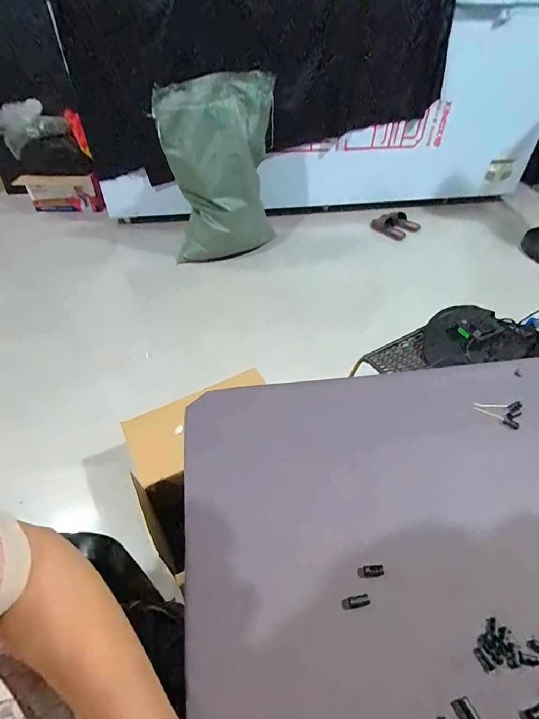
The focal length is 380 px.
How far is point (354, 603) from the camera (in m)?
0.346
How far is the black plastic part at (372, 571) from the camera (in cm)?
36.8
